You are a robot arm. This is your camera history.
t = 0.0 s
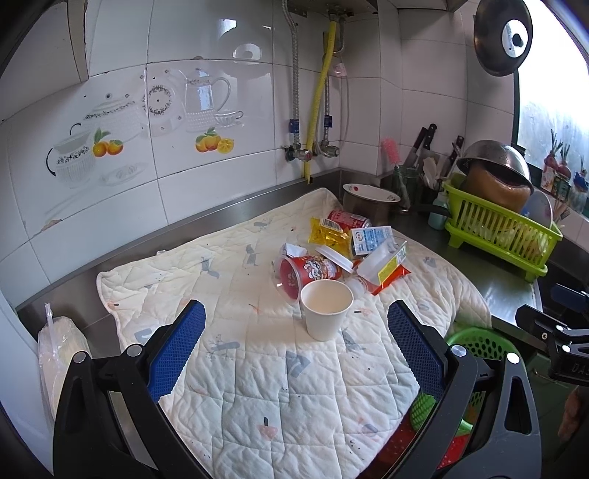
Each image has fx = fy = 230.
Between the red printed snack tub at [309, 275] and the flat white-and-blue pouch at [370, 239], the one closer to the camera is the red printed snack tub.
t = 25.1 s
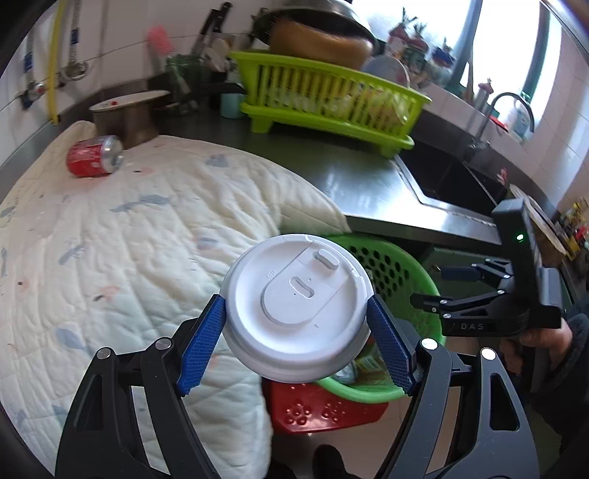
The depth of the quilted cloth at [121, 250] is 7.8 inches.
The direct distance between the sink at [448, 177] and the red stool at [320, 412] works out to 35.5 inches.
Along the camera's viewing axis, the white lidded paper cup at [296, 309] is 4.4 inches out.
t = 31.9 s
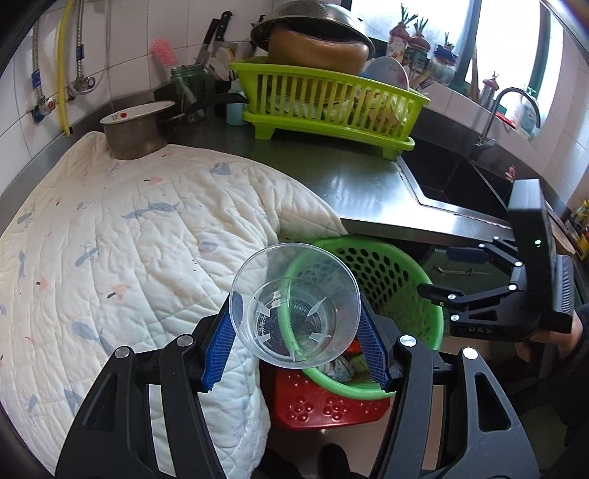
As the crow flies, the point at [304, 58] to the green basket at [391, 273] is 17.2 inches.
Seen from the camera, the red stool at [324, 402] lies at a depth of 15.8 inches.
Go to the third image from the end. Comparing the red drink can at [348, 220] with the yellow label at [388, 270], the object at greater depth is the red drink can.
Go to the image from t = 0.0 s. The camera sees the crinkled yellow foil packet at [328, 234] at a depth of 18.5 inches.
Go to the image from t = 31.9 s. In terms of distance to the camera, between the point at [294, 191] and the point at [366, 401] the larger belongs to the point at [366, 401].
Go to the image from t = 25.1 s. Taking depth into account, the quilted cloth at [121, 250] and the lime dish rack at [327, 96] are 16.8 inches apart.
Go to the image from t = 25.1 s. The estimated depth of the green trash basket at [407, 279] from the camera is 14.6 inches.
